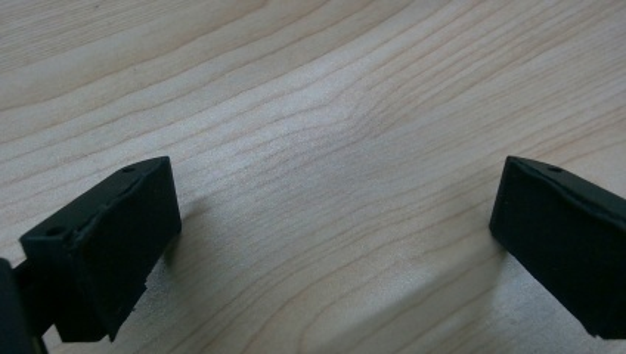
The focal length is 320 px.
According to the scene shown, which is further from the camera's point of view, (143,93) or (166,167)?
(143,93)

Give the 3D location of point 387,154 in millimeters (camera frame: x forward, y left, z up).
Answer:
(106, -25, 8)

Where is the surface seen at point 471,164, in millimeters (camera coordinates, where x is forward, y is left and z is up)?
(105, -52, 4)

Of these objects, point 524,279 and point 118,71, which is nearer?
point 524,279

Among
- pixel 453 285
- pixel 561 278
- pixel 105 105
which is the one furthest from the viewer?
pixel 105 105

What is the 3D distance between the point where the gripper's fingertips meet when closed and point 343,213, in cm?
1.6

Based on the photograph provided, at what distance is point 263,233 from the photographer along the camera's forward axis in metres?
0.097

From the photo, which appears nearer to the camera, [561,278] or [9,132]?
[561,278]

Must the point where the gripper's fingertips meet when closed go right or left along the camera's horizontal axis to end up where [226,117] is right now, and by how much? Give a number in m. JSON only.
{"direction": "left", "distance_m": 0.040}

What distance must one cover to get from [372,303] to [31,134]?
4.89 inches

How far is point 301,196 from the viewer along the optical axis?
101 mm

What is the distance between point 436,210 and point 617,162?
0.211 ft

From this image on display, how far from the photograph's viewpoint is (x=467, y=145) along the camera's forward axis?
107 millimetres

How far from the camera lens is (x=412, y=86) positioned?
116 millimetres

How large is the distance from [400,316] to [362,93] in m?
0.074

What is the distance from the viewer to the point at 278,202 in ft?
0.329

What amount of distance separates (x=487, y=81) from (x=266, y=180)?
0.289ft

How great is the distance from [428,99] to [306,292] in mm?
78

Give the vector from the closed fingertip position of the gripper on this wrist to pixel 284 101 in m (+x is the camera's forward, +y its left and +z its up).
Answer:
(0.002, 0.020, 0.029)

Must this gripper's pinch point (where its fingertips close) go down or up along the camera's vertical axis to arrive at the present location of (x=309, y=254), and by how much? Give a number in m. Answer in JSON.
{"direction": "down", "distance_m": 0.021}

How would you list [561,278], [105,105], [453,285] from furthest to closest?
[105,105] > [453,285] > [561,278]

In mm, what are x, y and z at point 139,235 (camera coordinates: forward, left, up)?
(71, 38, -13)

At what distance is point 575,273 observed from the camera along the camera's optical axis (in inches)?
2.53

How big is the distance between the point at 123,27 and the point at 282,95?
0.071 meters

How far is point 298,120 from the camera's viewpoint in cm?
11.0

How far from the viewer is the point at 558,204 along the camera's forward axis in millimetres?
66

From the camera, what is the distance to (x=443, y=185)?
10.2 cm
